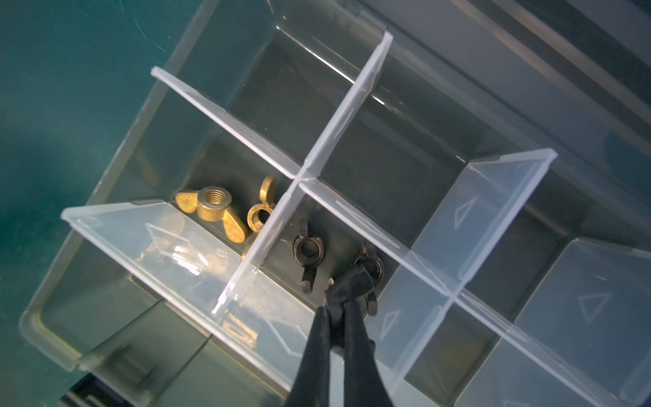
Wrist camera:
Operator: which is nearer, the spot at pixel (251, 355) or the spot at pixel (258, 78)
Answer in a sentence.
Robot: Between the spot at pixel (251, 355) and the spot at pixel (258, 78), the lens is nearest to the spot at pixel (251, 355).
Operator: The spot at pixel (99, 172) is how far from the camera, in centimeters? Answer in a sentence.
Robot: From where the picture was taken, the spot at pixel (99, 172) is about 15.5 cm away.
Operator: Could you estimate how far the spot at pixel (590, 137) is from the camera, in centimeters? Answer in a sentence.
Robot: The spot at pixel (590, 137) lies at roughly 13.1 cm from the camera.
